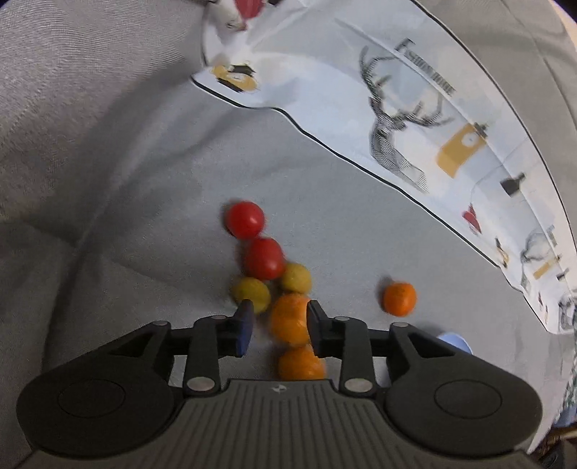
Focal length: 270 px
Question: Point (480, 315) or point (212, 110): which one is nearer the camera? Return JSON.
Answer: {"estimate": "point (212, 110)"}

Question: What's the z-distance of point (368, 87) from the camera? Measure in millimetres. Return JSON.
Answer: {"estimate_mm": 357}

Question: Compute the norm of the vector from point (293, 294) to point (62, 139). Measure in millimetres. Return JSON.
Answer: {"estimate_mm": 183}

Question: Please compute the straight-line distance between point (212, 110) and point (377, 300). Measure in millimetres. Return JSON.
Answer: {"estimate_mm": 268}

